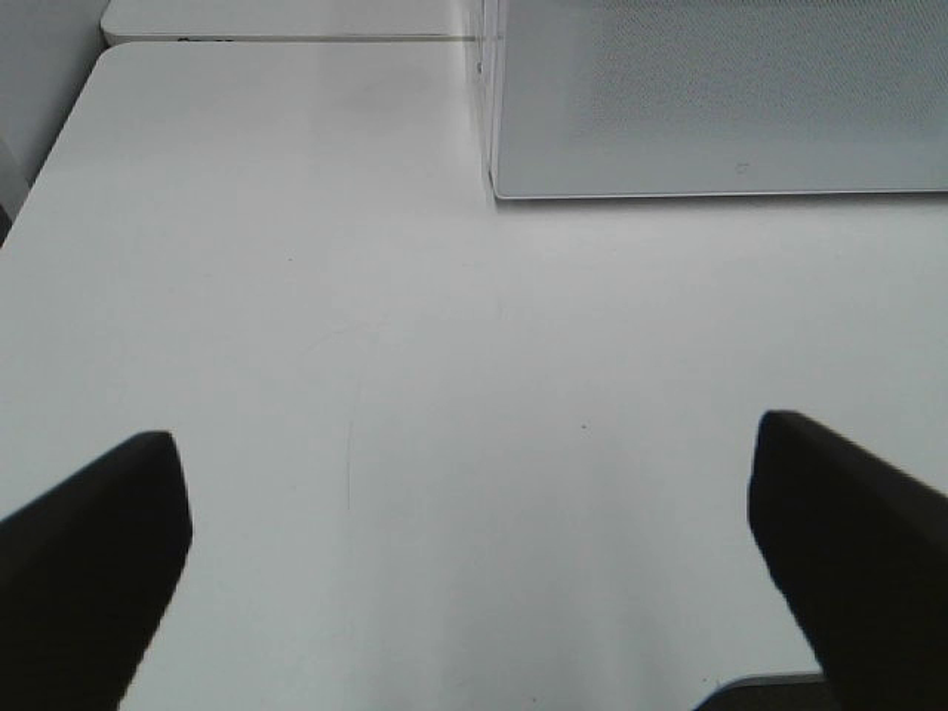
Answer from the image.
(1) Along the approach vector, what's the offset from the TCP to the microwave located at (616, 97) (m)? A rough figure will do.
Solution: Still 0.37 m.
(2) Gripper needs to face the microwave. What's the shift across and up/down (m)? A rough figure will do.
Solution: You'd go 0.09 m right and 0.04 m up.
